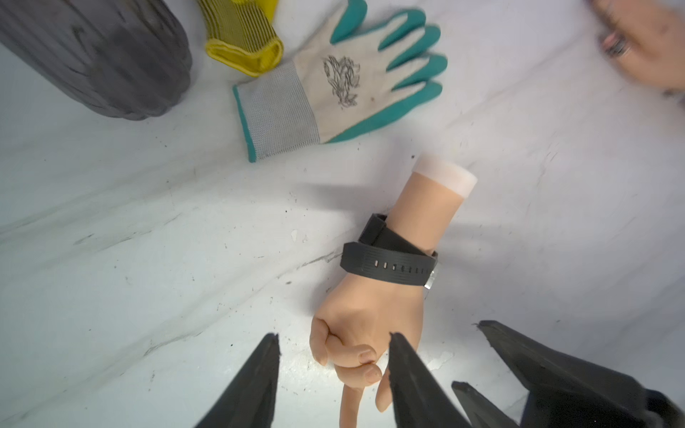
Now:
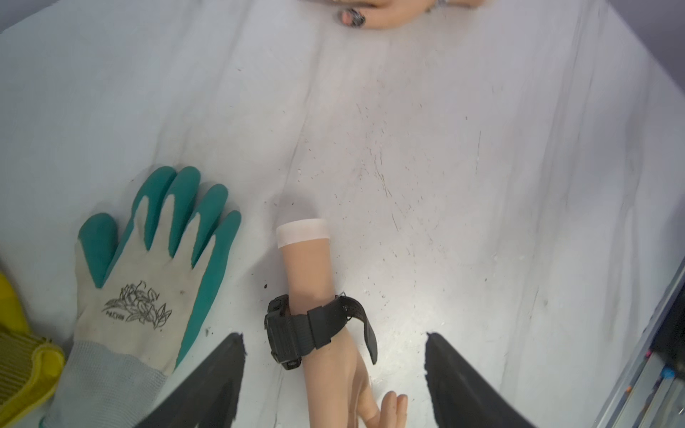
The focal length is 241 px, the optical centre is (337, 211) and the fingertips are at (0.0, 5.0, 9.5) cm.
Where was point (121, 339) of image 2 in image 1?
[315, 88]
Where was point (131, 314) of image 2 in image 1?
[333, 79]
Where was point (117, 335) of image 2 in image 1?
[315, 83]
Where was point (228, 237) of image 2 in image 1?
[423, 97]
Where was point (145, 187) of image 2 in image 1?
[409, 10]
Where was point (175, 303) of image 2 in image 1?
[363, 102]
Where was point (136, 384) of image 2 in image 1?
[298, 126]
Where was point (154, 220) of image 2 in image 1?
[396, 37]
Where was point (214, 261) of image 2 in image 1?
[406, 102]
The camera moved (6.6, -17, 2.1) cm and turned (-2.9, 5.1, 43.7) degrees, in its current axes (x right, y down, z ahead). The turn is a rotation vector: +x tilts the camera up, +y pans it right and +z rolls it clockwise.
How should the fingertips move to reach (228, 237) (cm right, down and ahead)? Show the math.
In image 1: (423, 97)
Lens distortion: small
With the camera's turn undone = (423, 97) rotated by (2.9, -5.1, -43.7) degrees = (296, 63)
Shift in y = 63 - 237 = -174 px
Pixels from centre = 63 - 211 = -148 px
Depth = (focal length * move down - pixels from centre * move ahead) / shift = (241 * (-17) - (-148) * 2.1) / (-174) = (-4097 - (-310.8)) / (-174) = -3786.2 / (-174) = 21.8 cm
Right of the camera: about -9.9 cm
Down from the camera: about 2.2 cm
From the fingertips = (right, down, depth) - fingertips = (-9.9, 2.2, 21.8) - (0.0, 5.0, 9.5) = (-9.9, -2.8, 12.3) cm
Would closing now pinch that exact spot? no
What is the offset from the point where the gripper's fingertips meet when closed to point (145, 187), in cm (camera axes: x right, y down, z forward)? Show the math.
In image 1: (409, 10)
Lens distortion: small
With the camera's turn undone = (409, 10) rotated by (2.9, -5.1, -43.7) degrees = (221, 2)
Shift in y = 2 - 187 = -185 px
Pixels from centre = 2 - 211 = -209 px
Depth = (focal length * move down - pixels from centre * move ahead) / shift = (241 * (-17) - (-209) * 2.1) / (-185) = (-4097 - (-438.9)) / (-185) = -3658.1 / (-185) = 19.8 cm
Right of the camera: about -15.8 cm
Down from the camera: about -1.8 cm
From the fingertips = (right, down, depth) - fingertips = (-15.8, -1.8, 19.8) - (0.0, 5.0, 9.5) = (-15.8, -6.8, 10.3) cm
Would closing now pinch that exact spot? no
